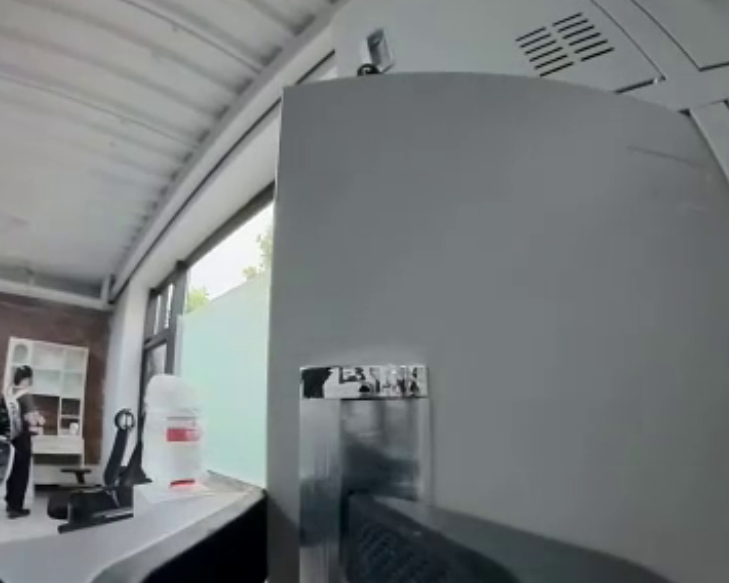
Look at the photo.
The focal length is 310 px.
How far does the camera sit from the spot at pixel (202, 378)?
Its depth is about 195.8 centimeters.
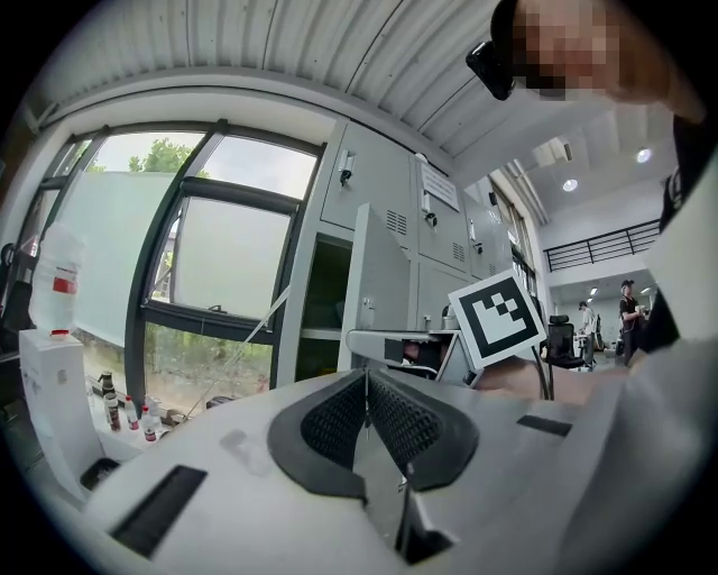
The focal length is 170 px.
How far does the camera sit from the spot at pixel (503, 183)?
Its depth is about 320.1 centimeters.
